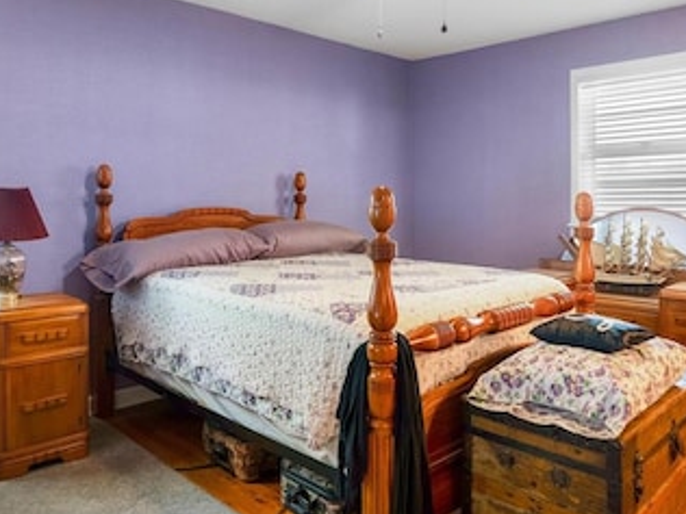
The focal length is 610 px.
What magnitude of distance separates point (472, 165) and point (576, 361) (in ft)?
10.5

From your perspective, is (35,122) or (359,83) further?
(359,83)

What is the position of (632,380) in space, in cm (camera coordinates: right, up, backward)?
(89, -38, -191)

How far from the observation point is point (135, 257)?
314 centimetres

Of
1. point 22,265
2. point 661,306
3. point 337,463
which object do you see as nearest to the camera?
point 337,463

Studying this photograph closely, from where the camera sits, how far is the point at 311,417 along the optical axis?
2118 millimetres

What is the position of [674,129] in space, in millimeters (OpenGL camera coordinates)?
(2169, 846, -3938)

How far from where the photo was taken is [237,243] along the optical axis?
3550 millimetres

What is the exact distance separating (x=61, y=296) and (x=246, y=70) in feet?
6.39

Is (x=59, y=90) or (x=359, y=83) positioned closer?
(x=59, y=90)

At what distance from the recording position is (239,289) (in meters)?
2.64

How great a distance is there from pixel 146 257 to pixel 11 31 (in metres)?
1.38

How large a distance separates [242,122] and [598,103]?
2.51 meters

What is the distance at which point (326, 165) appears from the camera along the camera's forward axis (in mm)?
4751

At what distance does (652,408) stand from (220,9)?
340cm

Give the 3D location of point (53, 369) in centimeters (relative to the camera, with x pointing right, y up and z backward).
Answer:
(-133, -51, -286)

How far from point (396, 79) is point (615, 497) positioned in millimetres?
4208

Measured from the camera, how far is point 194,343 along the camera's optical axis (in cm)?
271

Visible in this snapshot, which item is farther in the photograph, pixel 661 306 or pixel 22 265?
pixel 661 306

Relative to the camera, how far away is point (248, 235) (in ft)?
12.1

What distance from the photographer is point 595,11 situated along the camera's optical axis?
3.93 m

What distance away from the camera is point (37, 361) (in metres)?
2.81

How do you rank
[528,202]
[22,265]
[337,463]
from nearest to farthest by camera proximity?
[337,463] → [22,265] → [528,202]
